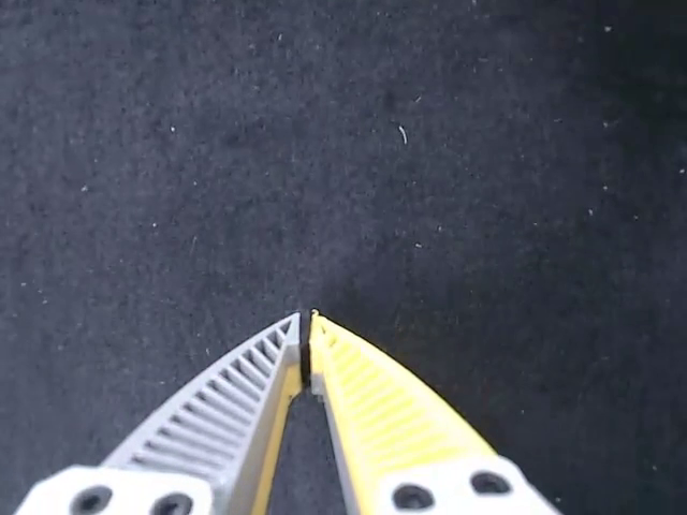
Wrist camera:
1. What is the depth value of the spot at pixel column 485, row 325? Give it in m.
Approximately 0.130 m.
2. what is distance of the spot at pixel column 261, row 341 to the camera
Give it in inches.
The spot at pixel column 261, row 341 sits about 4.4 in away.
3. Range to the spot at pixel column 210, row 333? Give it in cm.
That's 13.6 cm.
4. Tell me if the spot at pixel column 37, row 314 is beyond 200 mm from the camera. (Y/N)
N
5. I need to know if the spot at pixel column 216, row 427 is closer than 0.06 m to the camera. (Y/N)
N
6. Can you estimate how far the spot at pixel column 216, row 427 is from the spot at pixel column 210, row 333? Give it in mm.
Somewhere around 52 mm.
